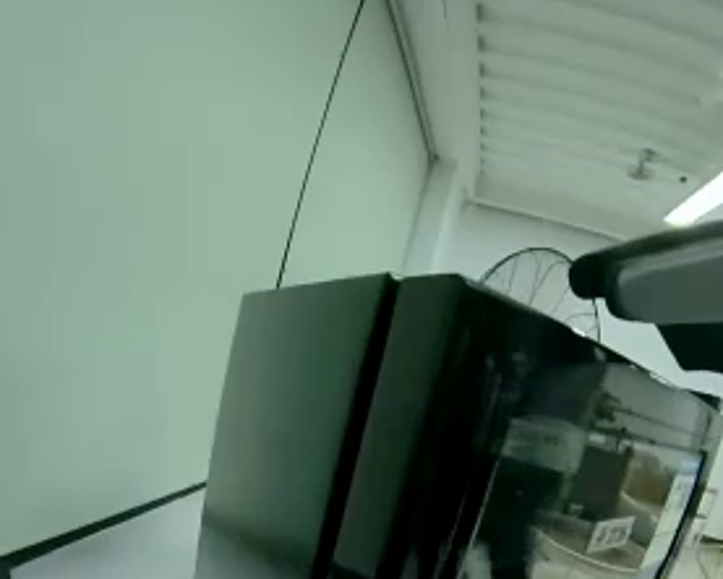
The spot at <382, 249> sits 2.48 meters from the camera.
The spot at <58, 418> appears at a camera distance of 0.62 meters.
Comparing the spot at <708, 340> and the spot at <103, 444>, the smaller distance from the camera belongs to the spot at <708, 340>.
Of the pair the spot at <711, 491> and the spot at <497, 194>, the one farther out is the spot at <497, 194>.
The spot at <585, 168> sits 3.11 meters from the camera.
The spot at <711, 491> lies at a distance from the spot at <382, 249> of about 3.42 meters.
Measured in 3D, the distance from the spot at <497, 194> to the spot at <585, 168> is 0.94 meters.
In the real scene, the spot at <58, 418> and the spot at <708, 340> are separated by 0.91 meters, point to point.
